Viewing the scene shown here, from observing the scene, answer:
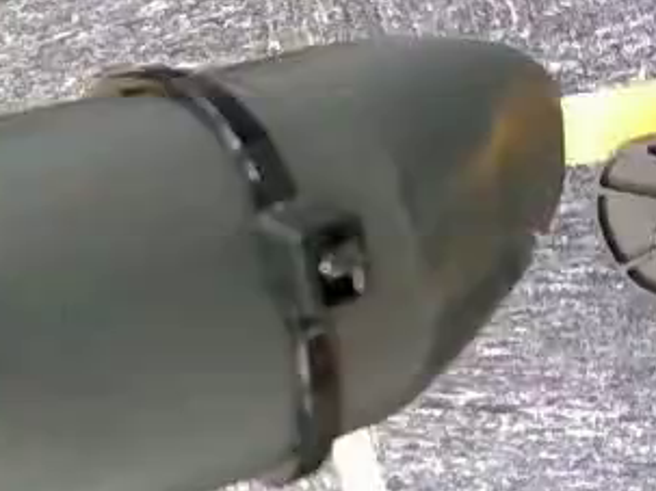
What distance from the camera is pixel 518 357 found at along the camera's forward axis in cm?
69.6

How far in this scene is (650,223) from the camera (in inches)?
23.46

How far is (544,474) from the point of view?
2.351 feet

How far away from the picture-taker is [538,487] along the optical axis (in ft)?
2.373

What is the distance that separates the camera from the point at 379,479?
2.591 feet

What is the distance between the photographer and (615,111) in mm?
596

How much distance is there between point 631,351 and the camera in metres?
0.654

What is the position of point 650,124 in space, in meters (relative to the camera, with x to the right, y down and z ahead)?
(0.186, -0.073, 0.589)

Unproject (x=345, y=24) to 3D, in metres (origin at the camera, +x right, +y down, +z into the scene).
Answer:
(0.010, -0.156, 0.662)

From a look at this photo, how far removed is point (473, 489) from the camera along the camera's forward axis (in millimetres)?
750

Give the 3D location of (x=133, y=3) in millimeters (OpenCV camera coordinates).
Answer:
(-162, -202, 748)

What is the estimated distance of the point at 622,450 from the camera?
0.681 metres
